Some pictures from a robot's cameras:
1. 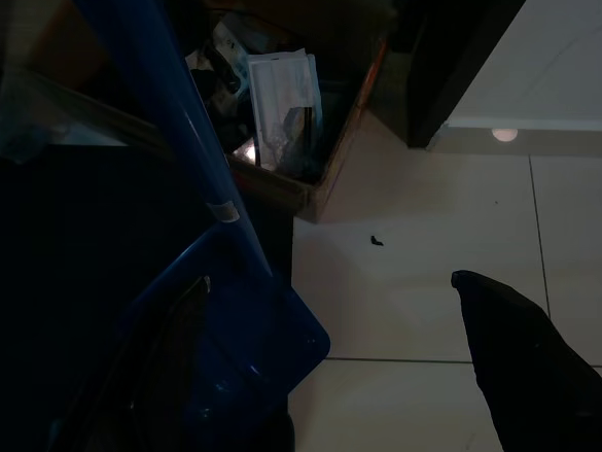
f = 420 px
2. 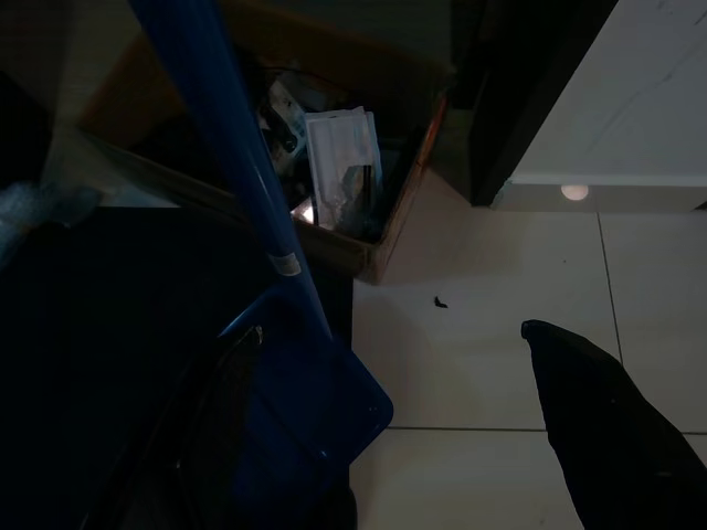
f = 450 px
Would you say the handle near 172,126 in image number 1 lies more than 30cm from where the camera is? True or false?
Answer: false
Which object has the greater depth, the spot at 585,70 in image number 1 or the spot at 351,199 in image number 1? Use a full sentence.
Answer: When the spot at 585,70 in image number 1 and the spot at 351,199 in image number 1 are compared by camera distance, the farther is the spot at 351,199 in image number 1.
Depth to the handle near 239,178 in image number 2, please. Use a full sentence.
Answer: The scene depth at the handle near 239,178 in image number 2 is 15.6cm.
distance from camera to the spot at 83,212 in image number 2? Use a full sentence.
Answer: The distance from the camera to the spot at 83,212 in image number 2 is 73.7cm.
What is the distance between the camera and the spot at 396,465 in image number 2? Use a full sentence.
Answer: The camera sees the spot at 396,465 in image number 2 at a depth of 62.2cm.
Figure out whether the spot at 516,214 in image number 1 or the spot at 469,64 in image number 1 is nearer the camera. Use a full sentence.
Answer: When the spot at 469,64 in image number 1 and the spot at 516,214 in image number 1 are compared by distance to the camera, the closer is the spot at 469,64 in image number 1.
